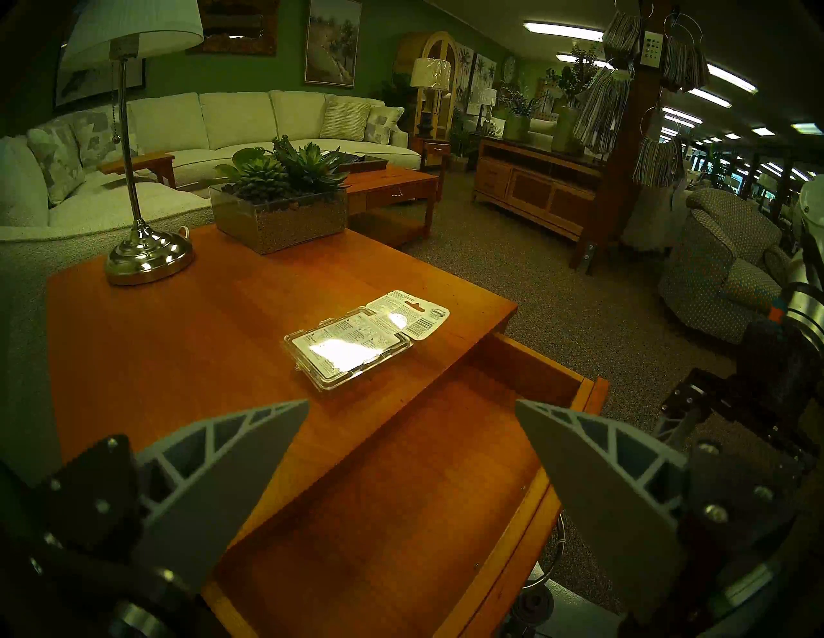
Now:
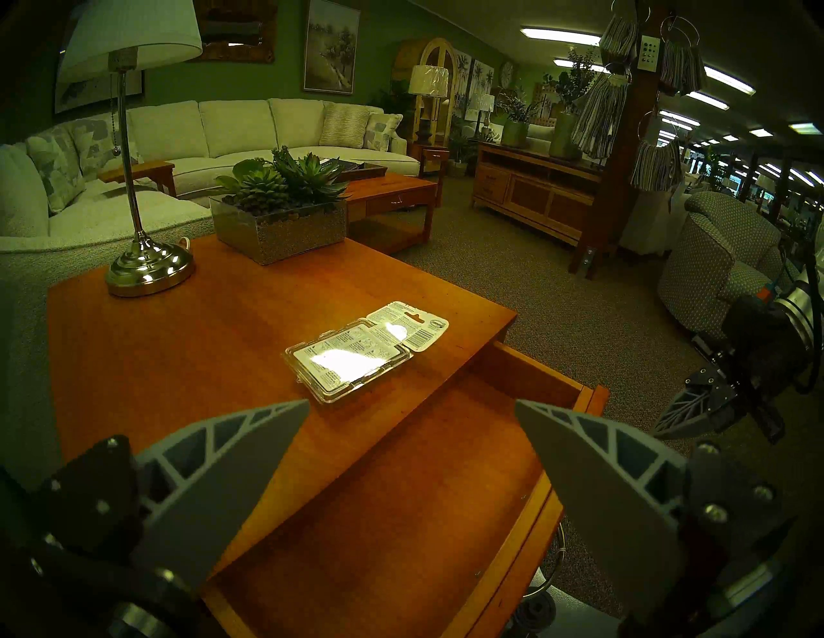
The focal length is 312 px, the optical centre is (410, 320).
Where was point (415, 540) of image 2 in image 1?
[413, 530]
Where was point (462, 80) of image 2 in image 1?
[464, 74]
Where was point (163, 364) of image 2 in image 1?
[160, 351]
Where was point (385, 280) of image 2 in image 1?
[386, 270]
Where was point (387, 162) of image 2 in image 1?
[388, 155]
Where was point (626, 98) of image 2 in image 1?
[629, 94]
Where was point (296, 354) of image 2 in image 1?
[295, 342]
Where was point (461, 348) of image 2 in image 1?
[462, 338]
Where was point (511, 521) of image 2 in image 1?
[511, 512]
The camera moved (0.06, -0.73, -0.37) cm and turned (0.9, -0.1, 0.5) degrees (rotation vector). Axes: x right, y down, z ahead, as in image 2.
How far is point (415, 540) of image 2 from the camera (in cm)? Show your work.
Same point in image 1: (413, 530)
Lens distortion: too large to triangulate
Depth by eye ≈ 29.8 cm
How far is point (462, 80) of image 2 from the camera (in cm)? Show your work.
Same point in image 1: (464, 74)
Lens distortion: too large to triangulate
Depth by eye ≈ 445.2 cm
